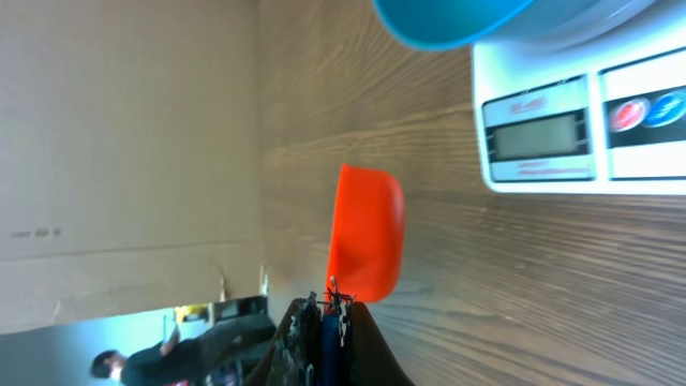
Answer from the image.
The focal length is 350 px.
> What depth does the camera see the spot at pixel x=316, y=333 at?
Roughly 0.07 m.
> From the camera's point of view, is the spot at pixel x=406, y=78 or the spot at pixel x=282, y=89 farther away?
The more distant is the spot at pixel x=282, y=89.
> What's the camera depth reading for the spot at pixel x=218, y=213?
The depth is 0.85 m.
